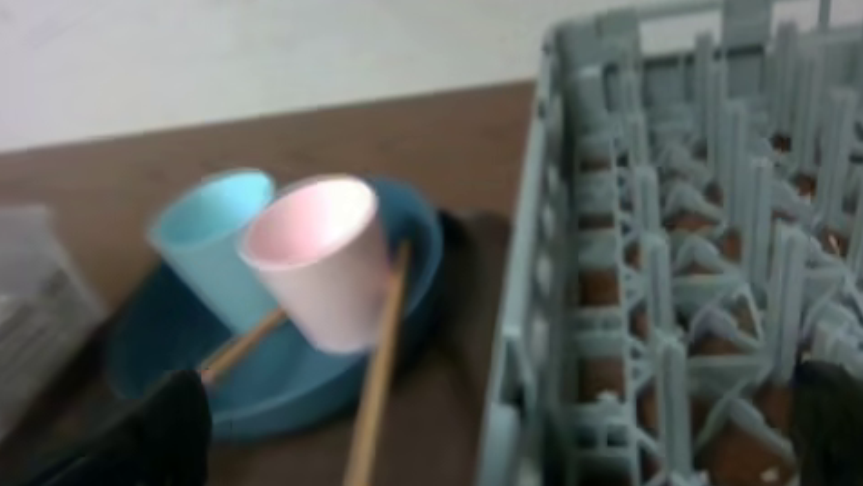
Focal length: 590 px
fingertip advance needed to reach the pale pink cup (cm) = 18
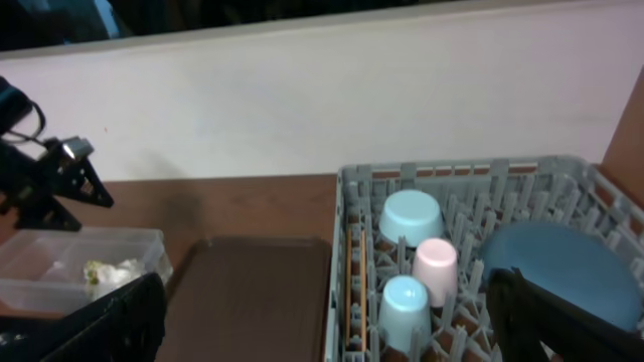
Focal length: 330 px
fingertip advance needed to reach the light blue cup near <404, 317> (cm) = 23
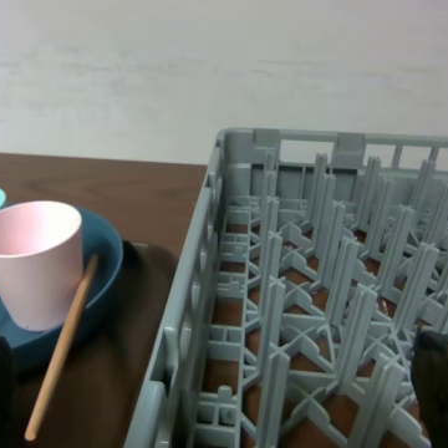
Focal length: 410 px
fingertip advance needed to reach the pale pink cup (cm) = 22
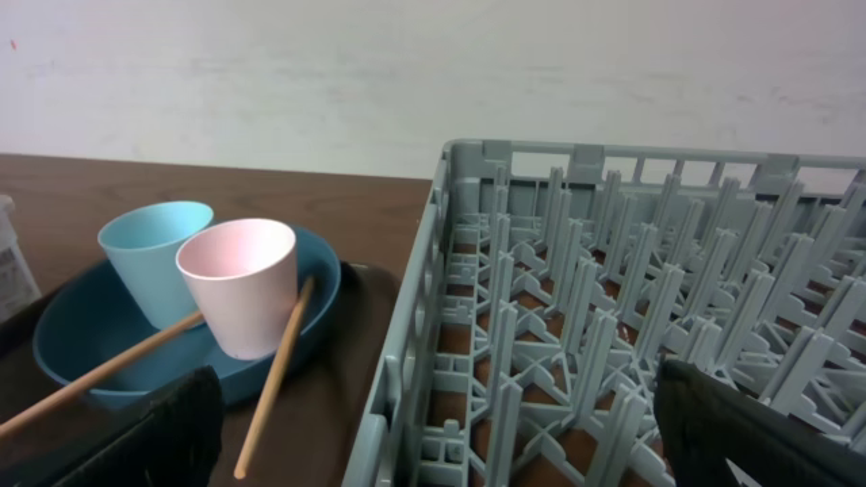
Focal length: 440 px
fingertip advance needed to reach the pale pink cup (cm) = 22
